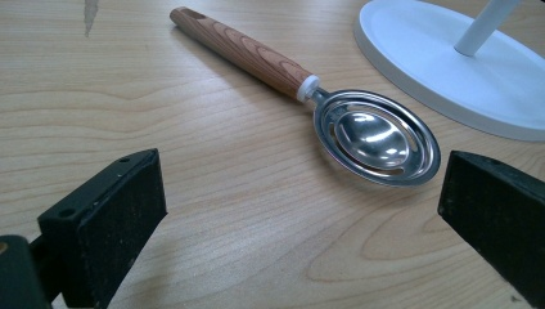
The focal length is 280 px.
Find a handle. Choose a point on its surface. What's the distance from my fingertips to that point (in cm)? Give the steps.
Where the fingertips would meet: at (297, 159), depth ≈ 11.2 cm
Handle: at (279, 72), depth ≈ 16.6 cm
Forward = object depth - fingertip depth = 16.6 - 11.2 = 5.4 cm
Right of the fingertips ≈ -0.6 cm
Down from the fingertips ≈ -5.1 cm
Total distance = sqrt(forward^2 + right^2 + down^2) = sqrt(5.4^2 + (-0.6)^2 + (-5.1)^2) = 7.5 cm
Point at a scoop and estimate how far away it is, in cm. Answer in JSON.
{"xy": [375, 137], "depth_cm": 15.5}
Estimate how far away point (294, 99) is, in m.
0.179
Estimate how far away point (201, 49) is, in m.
0.194
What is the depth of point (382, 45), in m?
0.231
